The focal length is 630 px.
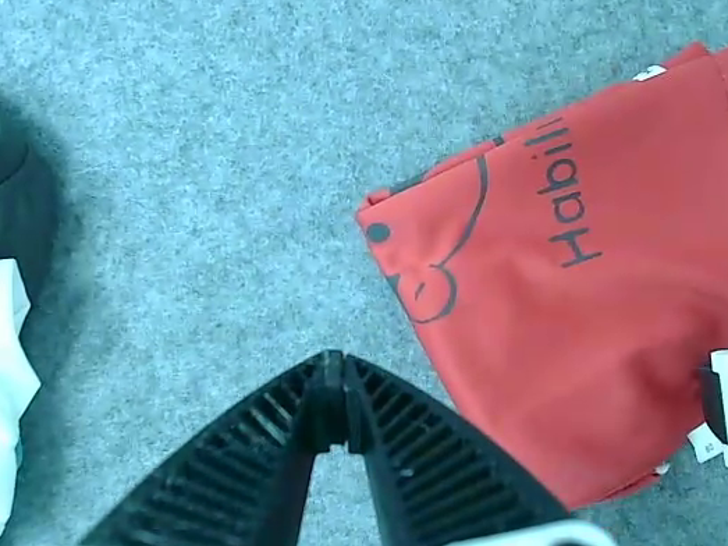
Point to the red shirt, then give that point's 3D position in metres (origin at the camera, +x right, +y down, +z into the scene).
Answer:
[615,301], at (0.103, 0.012, 0.258)

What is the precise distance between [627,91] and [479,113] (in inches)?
2.39

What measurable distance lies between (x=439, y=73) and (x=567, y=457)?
0.564 ft

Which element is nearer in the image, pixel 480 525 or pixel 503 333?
pixel 480 525

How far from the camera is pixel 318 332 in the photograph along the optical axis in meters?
0.283

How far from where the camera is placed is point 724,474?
273mm

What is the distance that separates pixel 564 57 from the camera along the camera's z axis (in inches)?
10.88

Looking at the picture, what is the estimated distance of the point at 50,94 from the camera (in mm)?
290

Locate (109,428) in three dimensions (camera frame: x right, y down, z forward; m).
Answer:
(-0.114, 0.069, 0.289)

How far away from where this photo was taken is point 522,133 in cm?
26.5

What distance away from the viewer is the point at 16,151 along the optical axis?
0.264 metres

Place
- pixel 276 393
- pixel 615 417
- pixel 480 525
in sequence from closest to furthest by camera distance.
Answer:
pixel 480 525 → pixel 276 393 → pixel 615 417

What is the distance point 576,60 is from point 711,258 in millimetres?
102

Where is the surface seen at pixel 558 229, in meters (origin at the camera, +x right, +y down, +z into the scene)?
(0.081, -0.018, 0.260)

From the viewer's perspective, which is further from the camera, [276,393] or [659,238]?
[659,238]

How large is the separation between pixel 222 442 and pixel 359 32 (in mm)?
226

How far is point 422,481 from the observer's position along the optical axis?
0.091 meters

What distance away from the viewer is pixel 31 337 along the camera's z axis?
29.1 cm
